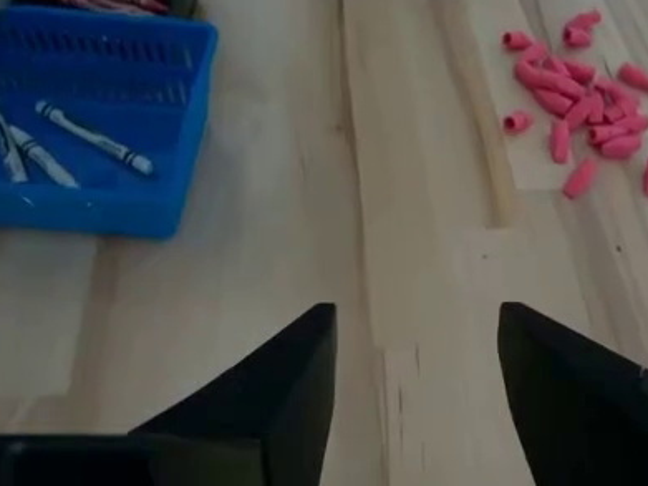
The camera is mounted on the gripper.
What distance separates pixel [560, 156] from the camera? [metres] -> Pixel [560, 156] sits about 0.317 m away.
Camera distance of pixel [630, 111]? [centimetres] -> Maybe 32.7 cm.
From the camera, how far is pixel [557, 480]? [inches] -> I'd say 3.1 in.
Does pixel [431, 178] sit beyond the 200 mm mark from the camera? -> Yes.
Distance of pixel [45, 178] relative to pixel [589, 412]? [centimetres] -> The distance is about 30.2 cm.
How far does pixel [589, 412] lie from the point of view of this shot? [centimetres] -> Roughly 6.9 cm.
